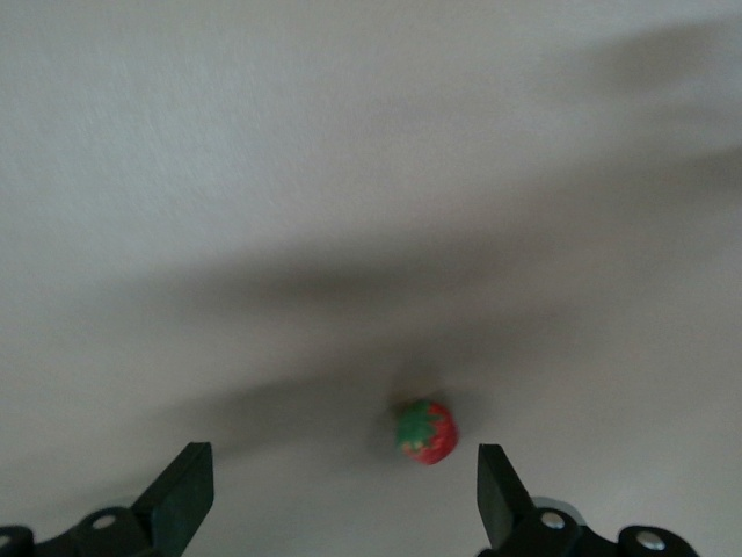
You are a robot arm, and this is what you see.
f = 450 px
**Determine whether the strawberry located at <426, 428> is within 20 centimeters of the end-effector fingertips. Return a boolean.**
true

